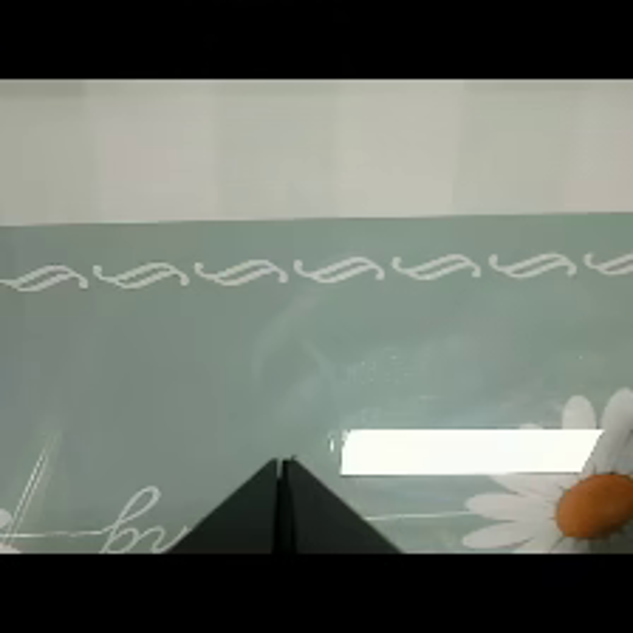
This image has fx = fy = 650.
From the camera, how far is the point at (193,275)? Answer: 9.9 in
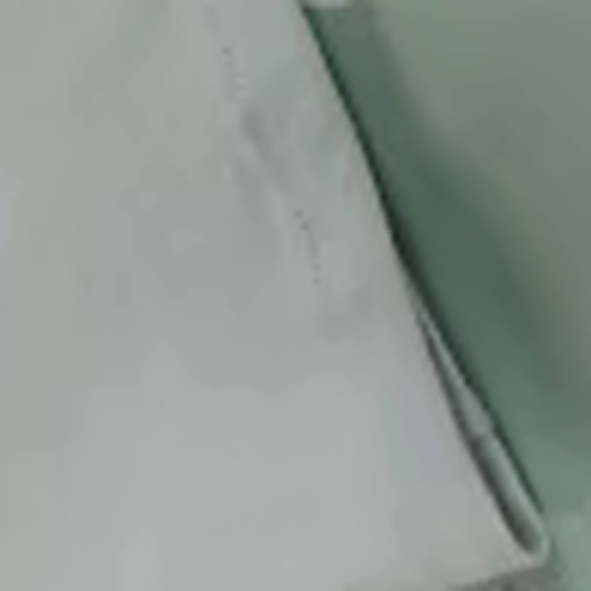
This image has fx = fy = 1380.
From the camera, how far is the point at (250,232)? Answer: 9.7 in
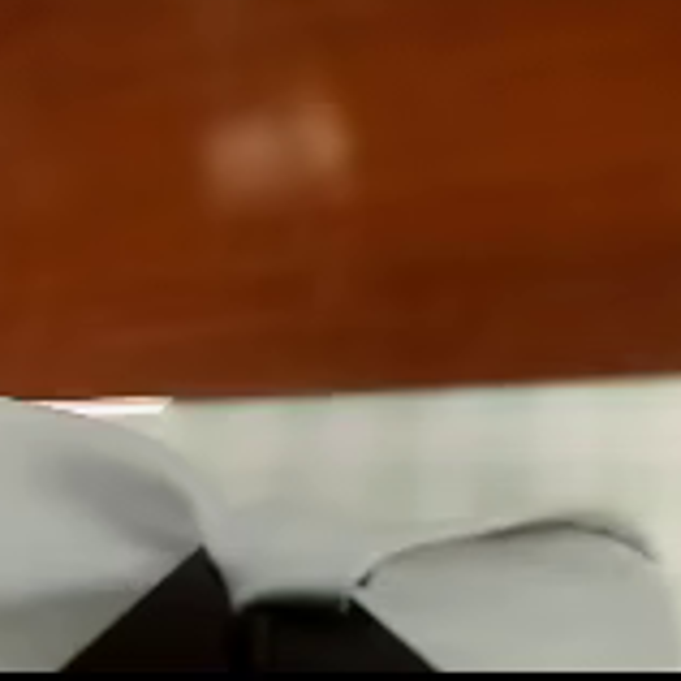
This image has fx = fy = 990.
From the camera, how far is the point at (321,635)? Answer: 5.6 in
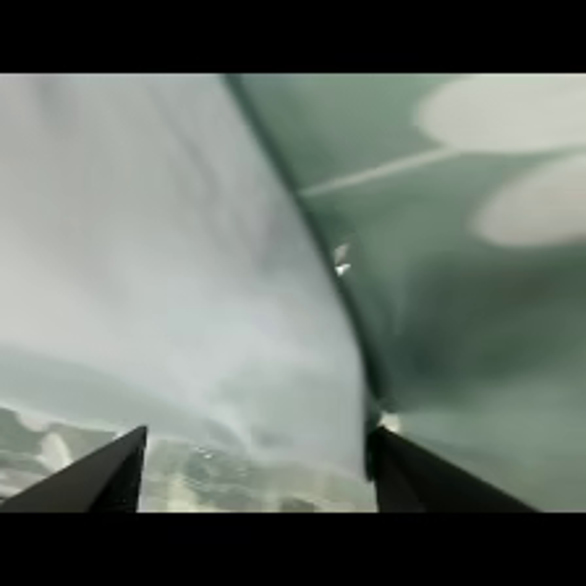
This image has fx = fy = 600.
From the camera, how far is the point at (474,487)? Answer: 5.7 in
